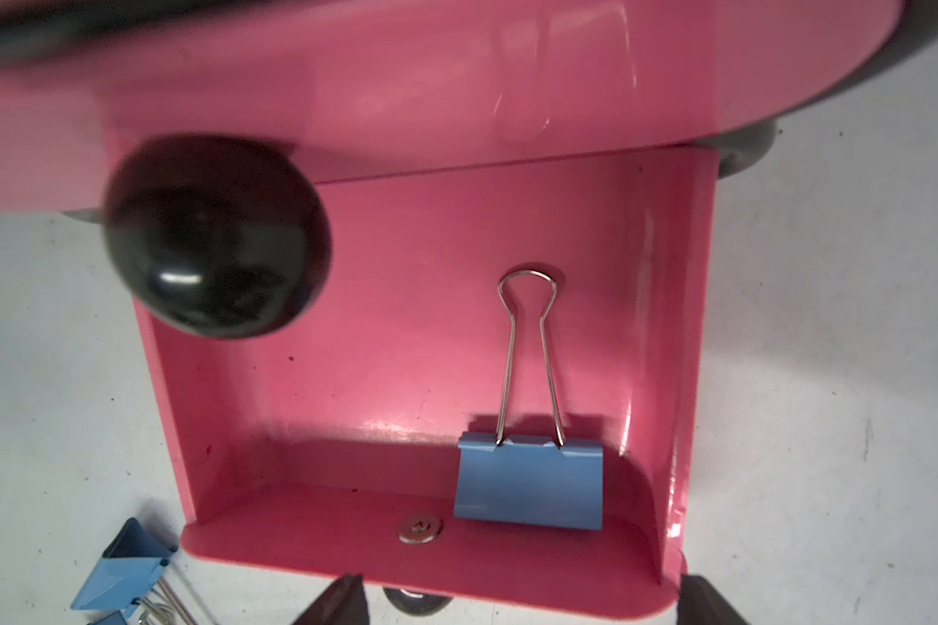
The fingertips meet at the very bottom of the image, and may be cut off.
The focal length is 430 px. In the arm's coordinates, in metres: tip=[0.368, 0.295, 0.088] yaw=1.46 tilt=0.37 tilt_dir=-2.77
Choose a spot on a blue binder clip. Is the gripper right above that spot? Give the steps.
Blue binder clip: pixel (526, 479)
Spot straight below the gripper: (552, 494)
Offset right in the image ≈ -0.009 m
Offset up in the image ≈ 0.004 m
Image right, in the arm's axes = (cos(yaw), sin(yaw)) = (cos(1.46), sin(1.46)) = (0.111, 0.994)
Image up, in the arm's axes = (-sin(yaw), cos(yaw)) = (-0.994, 0.111)
Move = offset right * image right + offset up * image up = -0.009 * (0.111, 0.994) + 0.004 * (-0.994, 0.111) = (-0.005, -0.009) m
Goal = tip + move = (0.368, 0.295) + (-0.005, -0.009) = (0.363, 0.286) m
Distance to move = sqrt((-0.005)^2 + (-0.009)^2) = 0.010 m
Lined up (within 0.02 m)? 0.010 < 0.02, so yes
